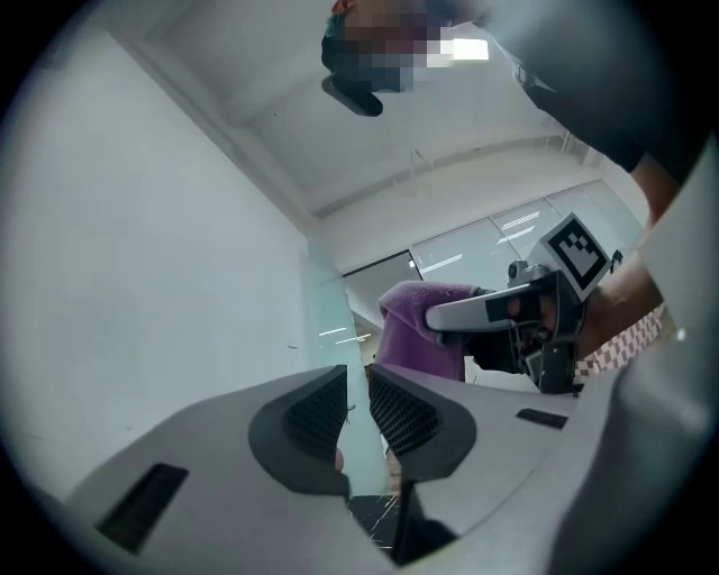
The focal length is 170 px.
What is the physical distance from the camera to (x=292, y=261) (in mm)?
1276

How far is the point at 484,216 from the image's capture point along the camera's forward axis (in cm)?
159.9

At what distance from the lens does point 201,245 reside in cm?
56.8

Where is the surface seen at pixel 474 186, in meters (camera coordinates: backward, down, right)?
(-1.696, -1.253, 1.468)

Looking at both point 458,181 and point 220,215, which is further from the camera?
point 458,181

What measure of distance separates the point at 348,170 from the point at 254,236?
66.17 inches

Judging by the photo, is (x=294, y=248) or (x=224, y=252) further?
(x=294, y=248)

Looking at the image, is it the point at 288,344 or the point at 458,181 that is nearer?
the point at 288,344

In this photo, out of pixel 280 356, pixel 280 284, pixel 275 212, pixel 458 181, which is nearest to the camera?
pixel 280 356

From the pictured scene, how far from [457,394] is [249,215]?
1.267 metres

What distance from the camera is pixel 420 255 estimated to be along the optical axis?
5.887 ft

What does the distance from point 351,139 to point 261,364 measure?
2.303m

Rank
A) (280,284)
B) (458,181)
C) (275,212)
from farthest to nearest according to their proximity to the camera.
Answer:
(458,181) → (275,212) → (280,284)

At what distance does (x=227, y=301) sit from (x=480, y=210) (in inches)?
95.74

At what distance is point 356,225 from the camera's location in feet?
6.903

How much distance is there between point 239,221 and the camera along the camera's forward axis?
0.844 metres

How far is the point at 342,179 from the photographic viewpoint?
2.060 m

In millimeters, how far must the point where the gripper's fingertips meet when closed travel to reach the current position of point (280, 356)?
858

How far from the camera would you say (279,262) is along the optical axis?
1.107 m

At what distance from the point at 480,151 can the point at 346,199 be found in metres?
2.032

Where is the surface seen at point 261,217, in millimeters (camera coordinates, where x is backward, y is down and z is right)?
(-1064, -495, -683)

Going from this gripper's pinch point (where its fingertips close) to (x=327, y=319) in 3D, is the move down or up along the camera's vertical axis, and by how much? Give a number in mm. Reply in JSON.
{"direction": "down", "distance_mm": 208}

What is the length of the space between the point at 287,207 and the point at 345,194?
0.816 meters

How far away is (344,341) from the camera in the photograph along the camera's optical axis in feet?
4.580

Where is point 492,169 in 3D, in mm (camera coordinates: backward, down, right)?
(-1638, -1581, 1809)

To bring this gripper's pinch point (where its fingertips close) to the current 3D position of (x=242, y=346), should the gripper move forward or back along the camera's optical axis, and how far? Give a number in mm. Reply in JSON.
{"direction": "forward", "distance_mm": 512}

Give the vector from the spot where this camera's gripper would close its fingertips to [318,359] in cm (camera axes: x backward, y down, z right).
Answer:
(-96.8, 44.2, -27.1)
